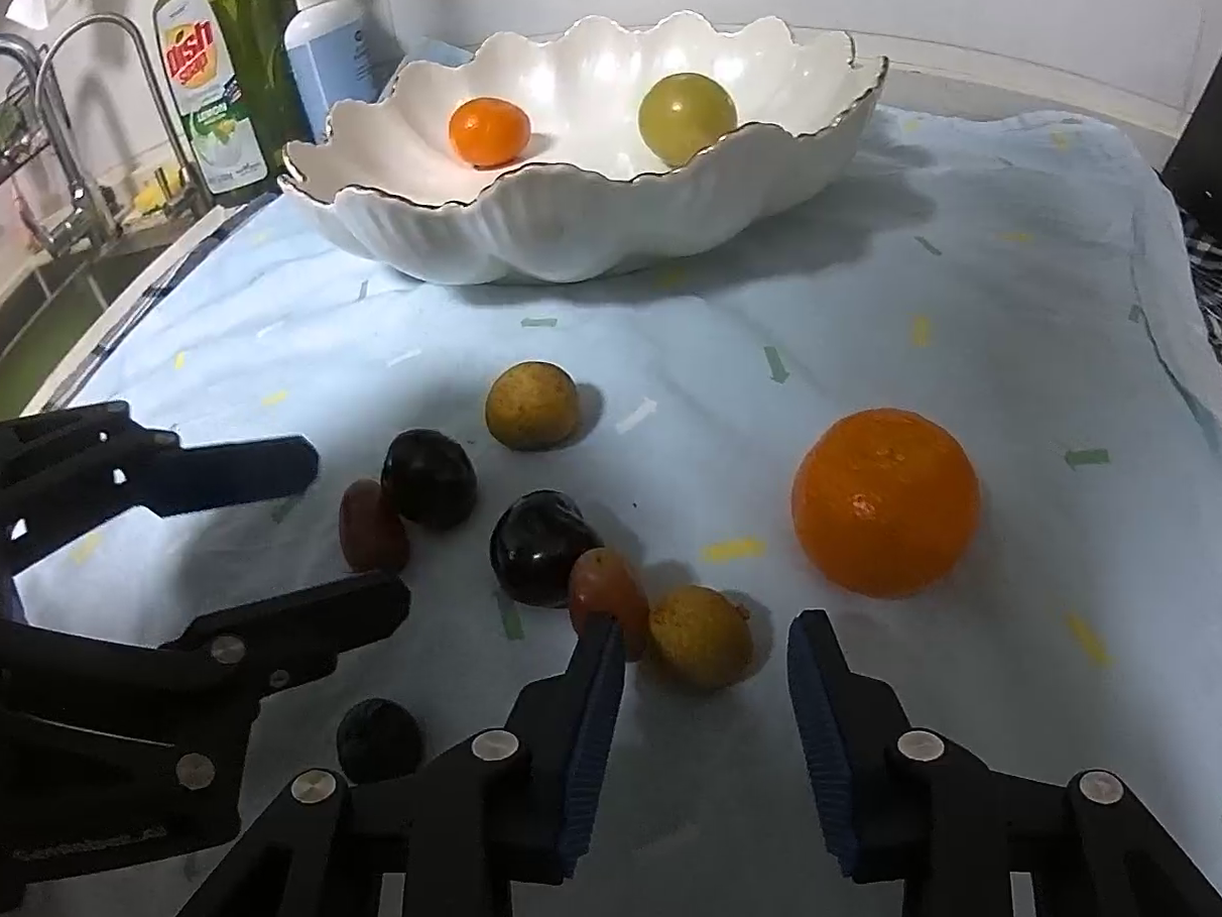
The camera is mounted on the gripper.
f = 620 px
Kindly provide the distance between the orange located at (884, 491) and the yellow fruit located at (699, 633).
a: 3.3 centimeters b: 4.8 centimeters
b: 4.8 centimeters
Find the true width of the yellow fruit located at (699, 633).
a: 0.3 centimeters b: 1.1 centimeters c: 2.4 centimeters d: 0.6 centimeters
c: 2.4 centimeters
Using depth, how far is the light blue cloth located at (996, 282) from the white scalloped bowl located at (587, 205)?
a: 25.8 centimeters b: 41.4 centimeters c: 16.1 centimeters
c: 16.1 centimeters
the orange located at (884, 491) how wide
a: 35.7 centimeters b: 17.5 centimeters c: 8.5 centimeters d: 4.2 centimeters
d: 4.2 centimeters
